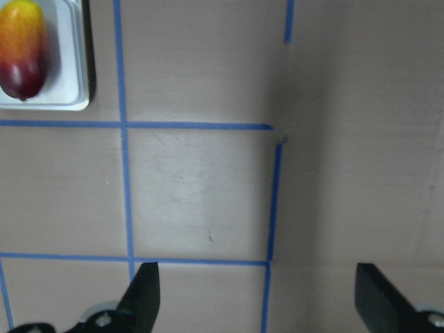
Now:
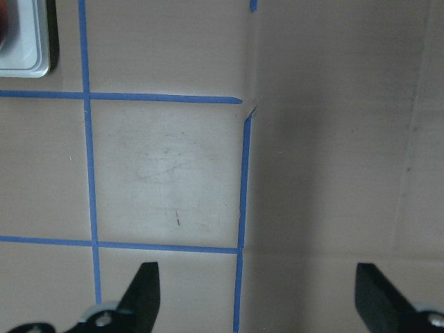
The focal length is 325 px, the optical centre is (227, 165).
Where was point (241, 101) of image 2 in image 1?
[273, 128]
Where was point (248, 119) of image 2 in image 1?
[280, 144]
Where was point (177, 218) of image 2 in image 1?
[210, 236]
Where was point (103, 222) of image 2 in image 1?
[140, 240]
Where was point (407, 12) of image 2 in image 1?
[437, 41]
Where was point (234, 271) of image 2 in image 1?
[263, 282]
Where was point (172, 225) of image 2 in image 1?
[205, 242]
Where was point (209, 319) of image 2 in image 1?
[239, 324]
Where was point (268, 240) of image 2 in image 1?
[295, 254]
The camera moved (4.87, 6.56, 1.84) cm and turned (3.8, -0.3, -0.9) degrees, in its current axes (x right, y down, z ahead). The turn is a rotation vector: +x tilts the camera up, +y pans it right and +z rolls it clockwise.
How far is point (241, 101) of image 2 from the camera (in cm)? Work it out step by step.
In image 1: (273, 128)
Lens distortion: small
Without the rotation = (273, 128) rotated by (-3.8, 0.3, 0.9) degrees = (275, 150)
Shift in y = 150 − 101 = 49 px
Pixels from centre = 150 − 165 = -15 px
Depth = (focal length × move down − pixels from centre × move ahead) / shift = (325 × 6.56 − (-15) × 1.84) / 49 = (2132 − (-27.6)) / 49 = 2159.6 / 49 = 44.1 cm
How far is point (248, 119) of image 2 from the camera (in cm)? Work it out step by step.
In image 1: (280, 144)
Lens distortion: small
Without the rotation = (280, 144) rotated by (-3.8, 0.3, 0.9) degrees = (282, 166)
Shift in y = 166 − 119 = 47 px
Pixels from centre = 166 − 165 = 1 px
Depth = (focal length × move down − pixels from centre × move ahead) / shift = (325 × 6.56 − 1 × 1.84) / 47 = (2132 − 1.84) / 47 = 2130.16 / 47 = 45.3 cm
